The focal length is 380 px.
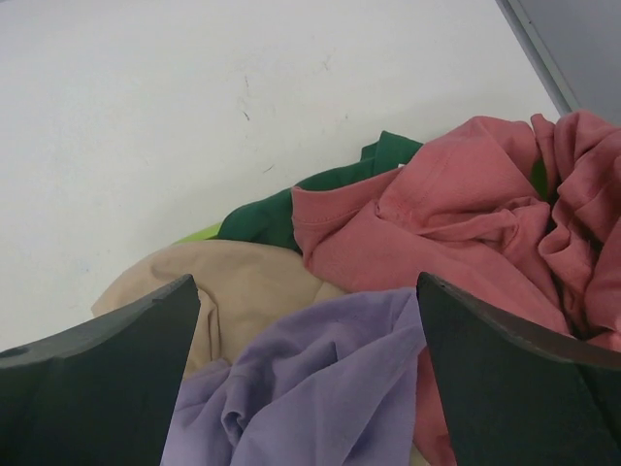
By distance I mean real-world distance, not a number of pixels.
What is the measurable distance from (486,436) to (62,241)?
0.44 metres

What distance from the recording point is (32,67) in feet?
1.66

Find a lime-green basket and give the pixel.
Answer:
[199,233]

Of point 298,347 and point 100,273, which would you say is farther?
point 100,273

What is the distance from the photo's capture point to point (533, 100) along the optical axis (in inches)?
16.26

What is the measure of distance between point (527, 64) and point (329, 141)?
0.25 meters

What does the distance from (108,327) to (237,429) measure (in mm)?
142

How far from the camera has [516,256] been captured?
9.80 inches

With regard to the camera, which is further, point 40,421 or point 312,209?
point 312,209

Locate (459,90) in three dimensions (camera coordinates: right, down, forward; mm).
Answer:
(170, -166, 427)

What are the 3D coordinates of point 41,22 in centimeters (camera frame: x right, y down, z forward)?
(-37.7, -30.2, 53.3)

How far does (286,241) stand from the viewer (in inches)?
12.02

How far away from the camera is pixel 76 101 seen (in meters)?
0.48

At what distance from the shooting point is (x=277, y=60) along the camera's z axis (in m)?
0.47

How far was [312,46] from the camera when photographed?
18.51 inches

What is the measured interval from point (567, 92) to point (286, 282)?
35.7 centimetres

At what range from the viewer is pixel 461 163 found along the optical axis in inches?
10.74

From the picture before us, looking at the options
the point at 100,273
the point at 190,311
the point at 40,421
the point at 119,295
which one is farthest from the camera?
the point at 100,273
